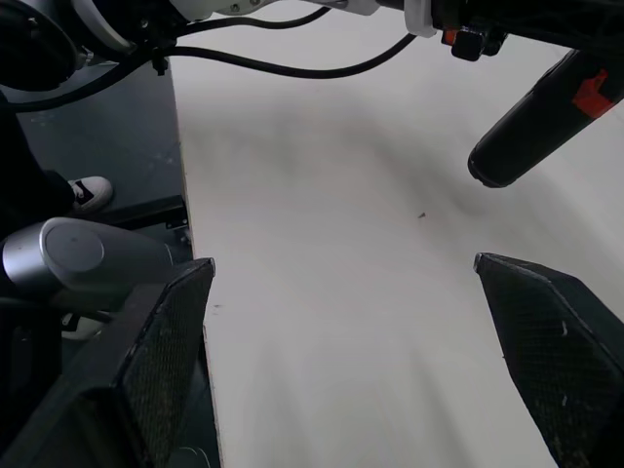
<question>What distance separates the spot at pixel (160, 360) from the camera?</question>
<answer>68 mm.</answer>
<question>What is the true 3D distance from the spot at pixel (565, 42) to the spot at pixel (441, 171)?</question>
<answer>142 mm.</answer>
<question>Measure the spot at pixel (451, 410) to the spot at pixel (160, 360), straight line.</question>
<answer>177 mm.</answer>
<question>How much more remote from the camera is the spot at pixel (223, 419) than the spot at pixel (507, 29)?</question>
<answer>38 mm.</answer>
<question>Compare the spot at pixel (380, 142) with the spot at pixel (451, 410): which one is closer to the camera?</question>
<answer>The spot at pixel (451, 410).</answer>
